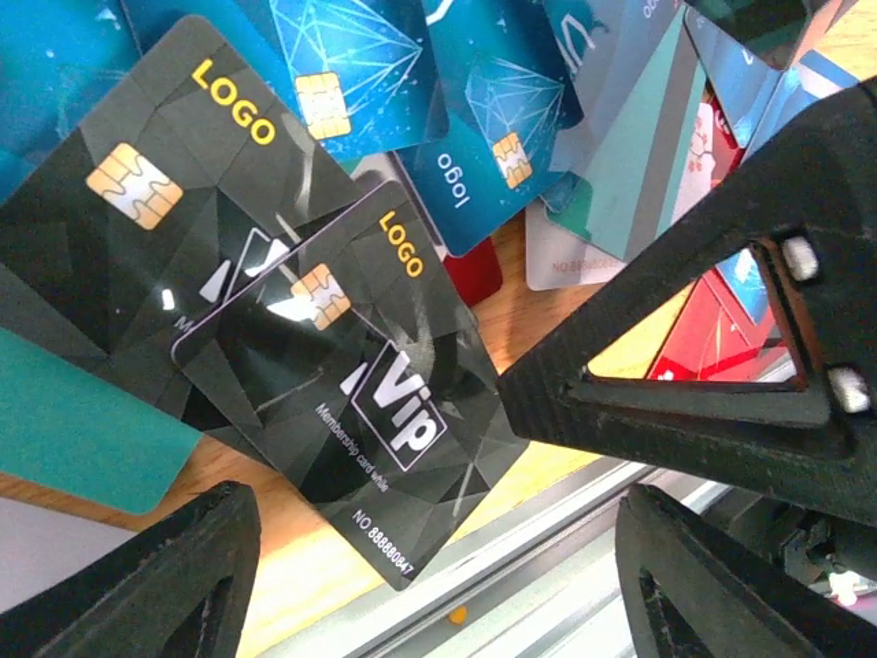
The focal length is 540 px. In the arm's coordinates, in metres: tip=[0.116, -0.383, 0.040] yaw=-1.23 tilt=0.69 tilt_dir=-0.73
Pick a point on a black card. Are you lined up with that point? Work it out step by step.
Black card: pixel (348, 363)
Spot straight below the gripper: (364, 464)
Offset right in the picture ≈ -0.005 m
Offset up in the picture ≈ 0.023 m
Picture right, in the arm's axes = (cos(yaw), sin(yaw)) = (cos(-1.23), sin(-1.23)) = (0.334, -0.942)
Picture up, in the arm's axes = (-sin(yaw), cos(yaw)) = (0.942, 0.334)
Move = offset right × picture right + offset up × picture up = -0.005 × (0.334, -0.942) + 0.023 × (0.942, 0.334) = (0.020, 0.012) m
Goal = tip + move = (0.116, -0.383) + (0.020, 0.012) = (0.136, -0.371) m
Distance to move = √(0.020² + 0.012²) = 0.023 m
Lined up (within 0.02 m)? 0.023 ≥ 0.02, so no
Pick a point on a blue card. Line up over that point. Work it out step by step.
Blue card: pixel (348, 62)
Spot straight below the gripper: (364, 464)
Offset right in the picture ≈ -0.005 m
Offset up in the picture ≈ 0.080 m
Picture right, in the arm's axes = (cos(yaw), sin(yaw)) = (cos(-1.23), sin(-1.23)) = (0.334, -0.942)
Picture up, in the arm's axes = (-sin(yaw), cos(yaw)) = (0.942, 0.334)
Move = offset right × picture right + offset up × picture up = -0.005 × (0.334, -0.942) + 0.080 × (0.942, 0.334) = (0.074, 0.031) m
Goal = tip + move = (0.116, -0.383) + (0.074, 0.031) = (0.190, -0.352) m
Distance to move = √(0.074² + 0.031²) = 0.080 m
Lined up already (within 0.02 m)? 0.080 ≥ 0.02, so no
